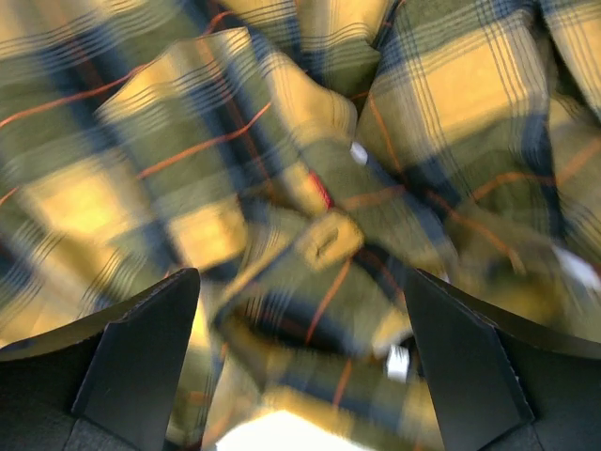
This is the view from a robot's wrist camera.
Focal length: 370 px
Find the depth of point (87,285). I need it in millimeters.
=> About 297 mm.
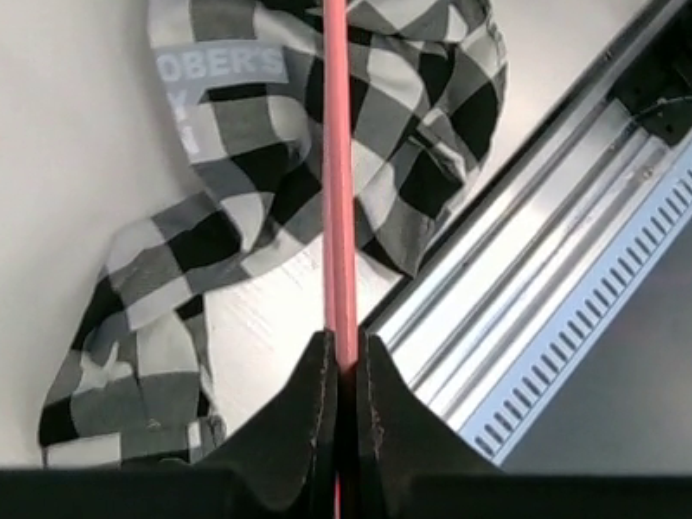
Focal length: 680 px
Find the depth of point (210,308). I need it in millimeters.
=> About 423 mm.
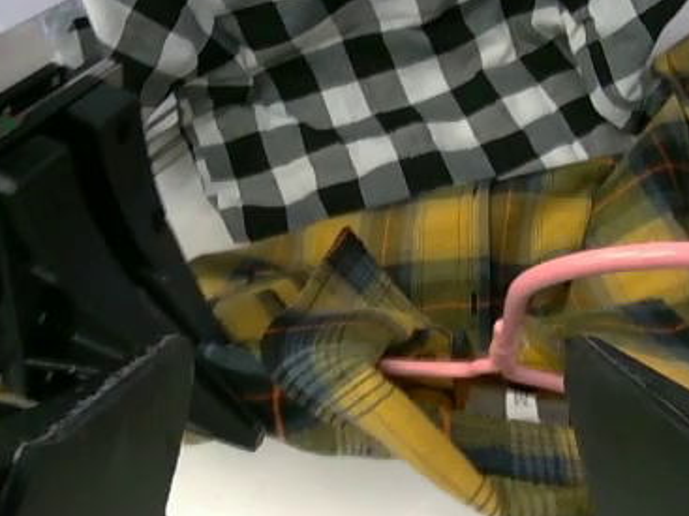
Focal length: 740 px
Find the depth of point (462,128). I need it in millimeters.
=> About 676 mm.
